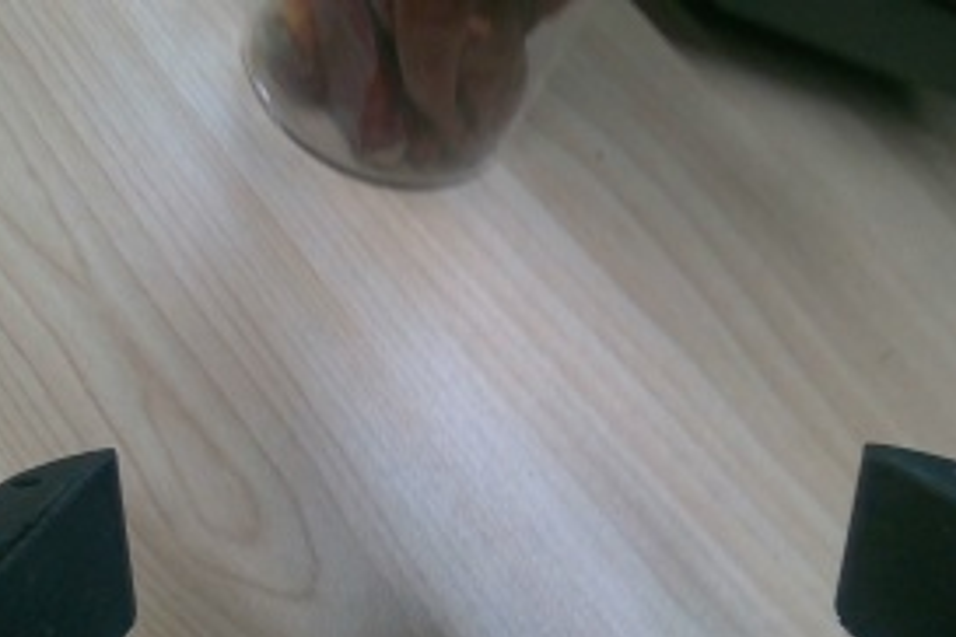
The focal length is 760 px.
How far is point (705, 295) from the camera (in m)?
0.180
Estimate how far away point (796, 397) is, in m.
0.178
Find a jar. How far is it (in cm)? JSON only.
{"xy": [393, 78], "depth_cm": 13.8}
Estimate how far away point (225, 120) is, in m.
0.154
